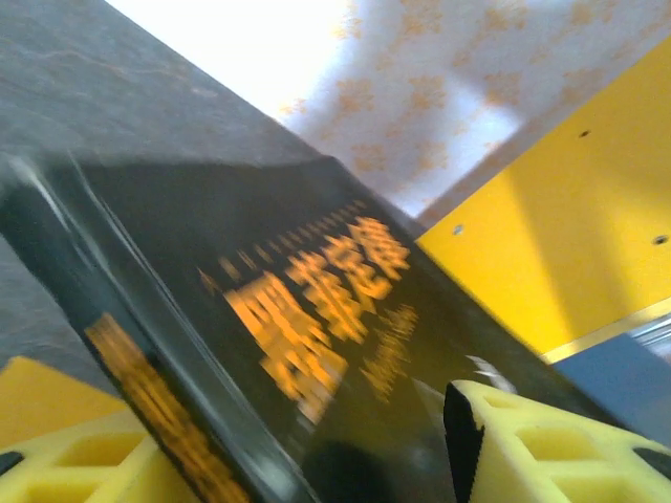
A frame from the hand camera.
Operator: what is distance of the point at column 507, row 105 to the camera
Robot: About 21.3 in.
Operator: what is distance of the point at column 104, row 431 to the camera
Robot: About 2.8 in.
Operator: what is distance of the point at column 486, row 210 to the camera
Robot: About 15.1 in.
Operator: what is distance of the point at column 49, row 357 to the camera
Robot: About 10.2 in.
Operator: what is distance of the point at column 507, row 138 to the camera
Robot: About 22.4 in.
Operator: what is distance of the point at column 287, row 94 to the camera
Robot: About 22.2 in.
